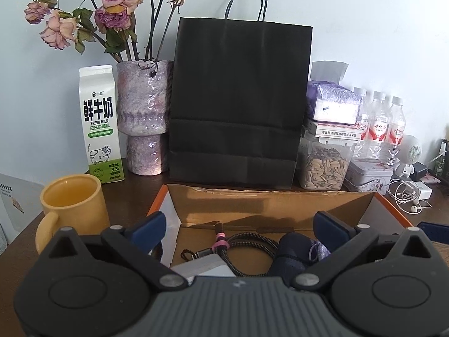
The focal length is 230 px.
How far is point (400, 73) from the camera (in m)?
0.488
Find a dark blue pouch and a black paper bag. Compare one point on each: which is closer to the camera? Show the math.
Dark blue pouch: at (288, 256), depth: about 22.7 cm
Black paper bag: at (238, 104), depth: about 41.9 cm
Compare the depths: 22.7 < 41.9
Closer: dark blue pouch
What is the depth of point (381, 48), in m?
0.467
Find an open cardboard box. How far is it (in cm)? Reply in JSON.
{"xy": [272, 197], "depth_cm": 31.5}
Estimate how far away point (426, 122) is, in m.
0.534
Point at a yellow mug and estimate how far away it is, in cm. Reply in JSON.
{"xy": [73, 206], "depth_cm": 21.7}
